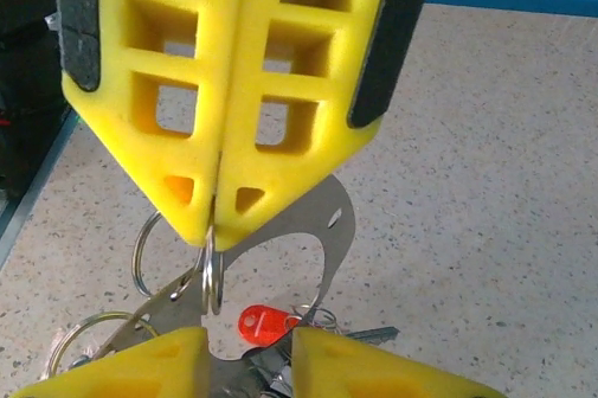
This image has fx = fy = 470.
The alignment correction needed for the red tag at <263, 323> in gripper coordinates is 0.9 cm right and 11.1 cm down.
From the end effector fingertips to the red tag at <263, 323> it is 16.7 cm.
